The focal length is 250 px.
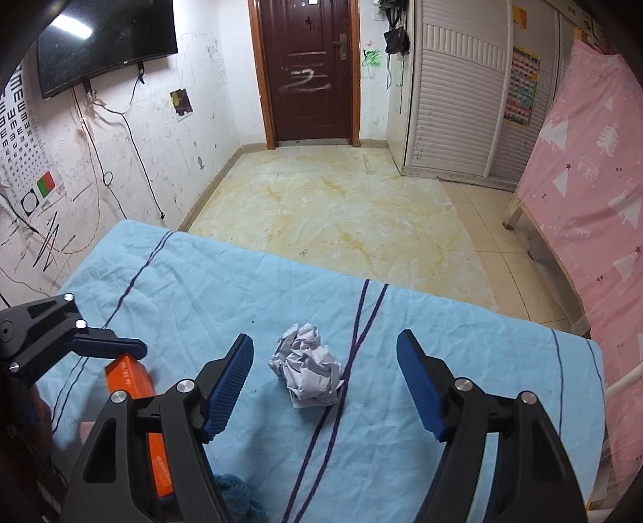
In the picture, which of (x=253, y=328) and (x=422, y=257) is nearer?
(x=253, y=328)

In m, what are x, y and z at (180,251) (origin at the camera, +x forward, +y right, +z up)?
(0.199, -0.131, 0.021)

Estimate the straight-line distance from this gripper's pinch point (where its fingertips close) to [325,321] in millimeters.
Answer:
24

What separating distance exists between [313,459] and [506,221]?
71.35 inches

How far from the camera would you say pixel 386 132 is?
2.02 metres

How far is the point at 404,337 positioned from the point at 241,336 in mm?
77

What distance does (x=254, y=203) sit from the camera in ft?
5.16

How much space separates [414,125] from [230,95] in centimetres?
164.6

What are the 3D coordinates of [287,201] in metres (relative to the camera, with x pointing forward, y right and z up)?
(1.557, -0.235, 0.476)

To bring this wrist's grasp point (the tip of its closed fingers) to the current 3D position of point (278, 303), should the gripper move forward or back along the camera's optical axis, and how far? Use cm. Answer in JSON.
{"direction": "forward", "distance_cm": 3.3}

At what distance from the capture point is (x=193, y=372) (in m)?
0.13

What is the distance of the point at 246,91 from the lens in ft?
5.62

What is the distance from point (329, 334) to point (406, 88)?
1824 mm

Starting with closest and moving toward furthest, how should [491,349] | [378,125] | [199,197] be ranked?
[491,349], [199,197], [378,125]

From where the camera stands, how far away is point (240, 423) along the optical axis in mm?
113

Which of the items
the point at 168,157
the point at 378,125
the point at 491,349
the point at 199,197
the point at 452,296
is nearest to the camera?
the point at 491,349

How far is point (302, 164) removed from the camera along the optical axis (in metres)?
1.90

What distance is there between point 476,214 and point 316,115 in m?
1.62

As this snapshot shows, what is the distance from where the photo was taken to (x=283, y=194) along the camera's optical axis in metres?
1.62

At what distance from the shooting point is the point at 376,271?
1.15 metres

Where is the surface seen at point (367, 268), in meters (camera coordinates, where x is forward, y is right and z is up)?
(1.168, 0.214, 0.025)

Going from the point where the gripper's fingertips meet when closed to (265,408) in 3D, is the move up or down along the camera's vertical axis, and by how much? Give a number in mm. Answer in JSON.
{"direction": "down", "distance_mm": 37}

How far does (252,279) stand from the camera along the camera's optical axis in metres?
0.17

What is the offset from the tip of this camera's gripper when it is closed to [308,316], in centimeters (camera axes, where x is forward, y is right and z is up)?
(2.6, -1.0, 1.0)

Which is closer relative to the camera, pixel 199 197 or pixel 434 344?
pixel 434 344

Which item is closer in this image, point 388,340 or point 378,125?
point 388,340

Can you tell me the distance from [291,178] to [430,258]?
1.16 meters
